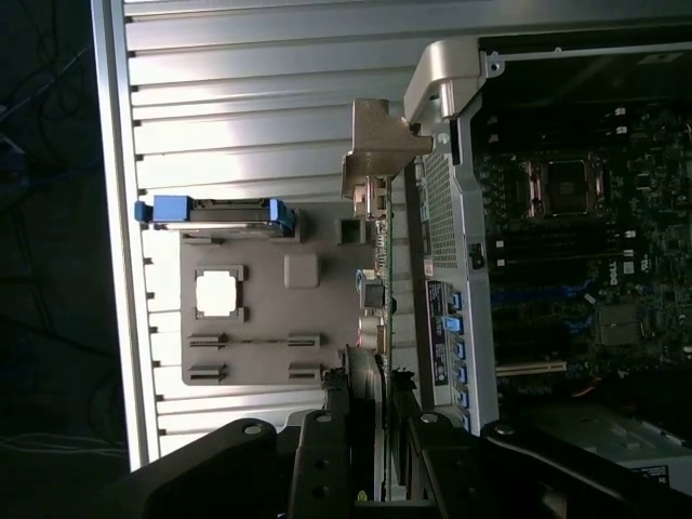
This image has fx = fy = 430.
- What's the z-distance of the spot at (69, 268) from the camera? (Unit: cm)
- 128.8 centimetres
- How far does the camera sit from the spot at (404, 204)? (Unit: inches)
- 19.3 inches
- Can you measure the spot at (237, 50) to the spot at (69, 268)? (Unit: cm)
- 110.3 centimetres
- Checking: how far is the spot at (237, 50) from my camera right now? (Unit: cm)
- 49.0 centimetres
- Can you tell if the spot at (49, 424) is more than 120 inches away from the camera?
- no
